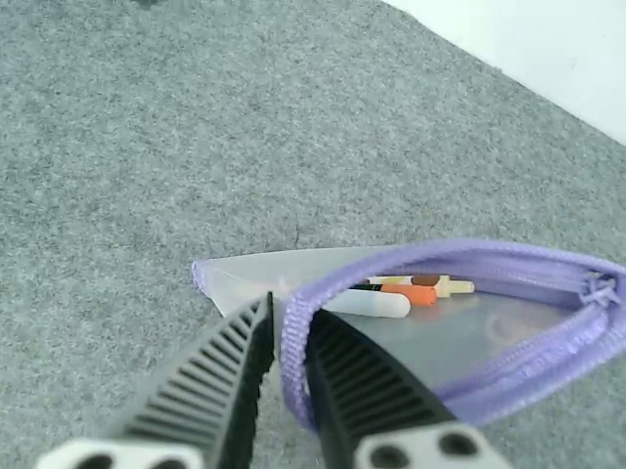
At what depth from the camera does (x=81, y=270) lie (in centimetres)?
28.0

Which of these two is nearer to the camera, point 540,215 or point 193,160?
point 193,160

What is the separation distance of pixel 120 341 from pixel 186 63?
0.719ft

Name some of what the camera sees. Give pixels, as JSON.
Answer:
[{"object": "white pen", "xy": [367, 304]}, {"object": "orange-tipped pen", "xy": [409, 291]}]

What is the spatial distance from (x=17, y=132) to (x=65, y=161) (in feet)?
0.126

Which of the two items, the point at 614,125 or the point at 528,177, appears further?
the point at 614,125

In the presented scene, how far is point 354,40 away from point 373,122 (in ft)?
0.290

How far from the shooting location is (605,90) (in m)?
0.409

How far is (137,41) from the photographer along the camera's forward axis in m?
0.351

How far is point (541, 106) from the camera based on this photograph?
43.3cm

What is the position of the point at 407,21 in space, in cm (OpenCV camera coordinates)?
(9.3, -20.8, 43.1)

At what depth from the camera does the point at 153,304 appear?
282 millimetres

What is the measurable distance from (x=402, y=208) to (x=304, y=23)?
0.193m

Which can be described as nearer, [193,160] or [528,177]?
[193,160]

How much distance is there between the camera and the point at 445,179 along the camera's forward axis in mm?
373

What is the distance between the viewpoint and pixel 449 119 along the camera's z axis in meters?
0.399

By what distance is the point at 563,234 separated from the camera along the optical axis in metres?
0.382

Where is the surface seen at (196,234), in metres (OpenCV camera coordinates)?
(-0.080, 0.000, 0.305)
